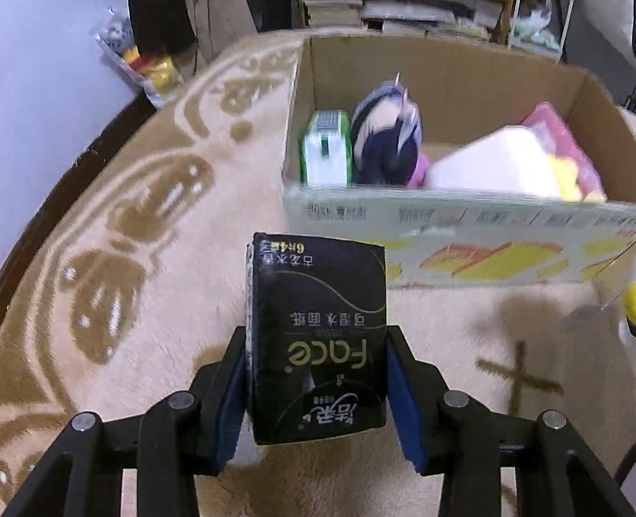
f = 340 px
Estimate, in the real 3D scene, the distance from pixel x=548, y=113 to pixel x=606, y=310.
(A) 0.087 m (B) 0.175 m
B
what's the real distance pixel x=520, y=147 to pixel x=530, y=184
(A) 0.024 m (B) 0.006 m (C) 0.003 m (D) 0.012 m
A
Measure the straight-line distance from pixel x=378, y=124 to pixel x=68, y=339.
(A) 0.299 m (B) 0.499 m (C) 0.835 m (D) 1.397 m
A
